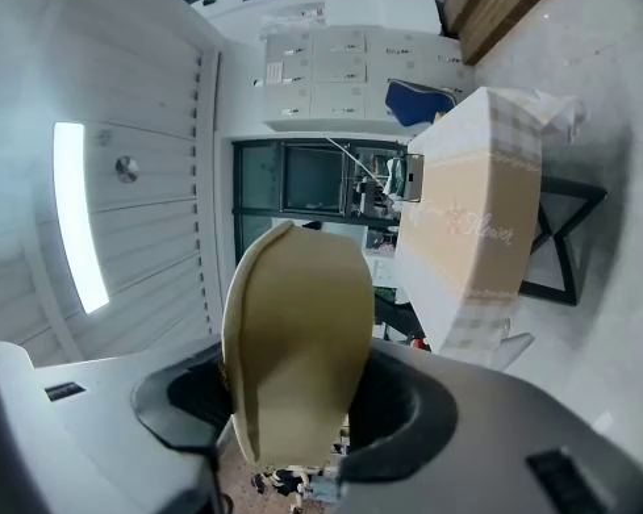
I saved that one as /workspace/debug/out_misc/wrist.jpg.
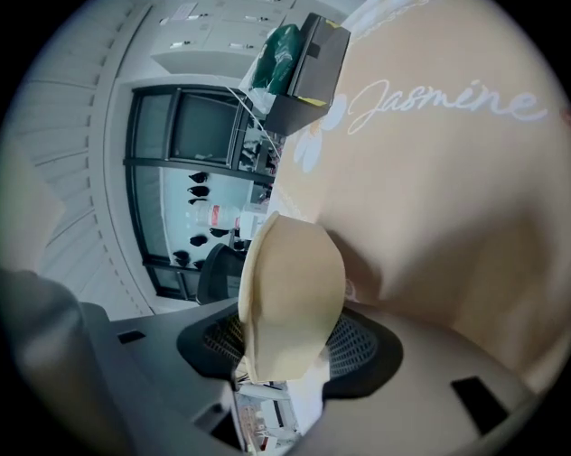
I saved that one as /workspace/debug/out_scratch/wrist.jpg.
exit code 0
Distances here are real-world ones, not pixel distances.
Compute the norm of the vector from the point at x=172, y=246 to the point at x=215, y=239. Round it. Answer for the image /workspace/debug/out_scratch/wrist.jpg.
I'd say 0.94 m.

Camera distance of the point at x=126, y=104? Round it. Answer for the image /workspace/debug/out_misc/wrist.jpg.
Approximately 1.16 m.

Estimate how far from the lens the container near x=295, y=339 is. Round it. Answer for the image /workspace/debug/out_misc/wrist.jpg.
0.08 m from the camera.

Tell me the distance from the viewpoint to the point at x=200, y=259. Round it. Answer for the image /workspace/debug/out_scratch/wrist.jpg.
2.54 m, roughly.

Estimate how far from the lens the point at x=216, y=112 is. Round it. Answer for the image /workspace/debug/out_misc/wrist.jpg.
I'd say 2.32 m.

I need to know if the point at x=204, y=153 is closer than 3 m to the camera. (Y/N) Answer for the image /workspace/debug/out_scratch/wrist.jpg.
Y

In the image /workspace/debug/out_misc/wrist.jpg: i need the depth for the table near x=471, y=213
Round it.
Its depth is about 0.55 m.

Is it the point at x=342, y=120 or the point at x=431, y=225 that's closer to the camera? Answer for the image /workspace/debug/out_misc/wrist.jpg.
The point at x=431, y=225.

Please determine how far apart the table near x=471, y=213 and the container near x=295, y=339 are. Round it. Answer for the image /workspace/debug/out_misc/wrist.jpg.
Around 0.69 m.

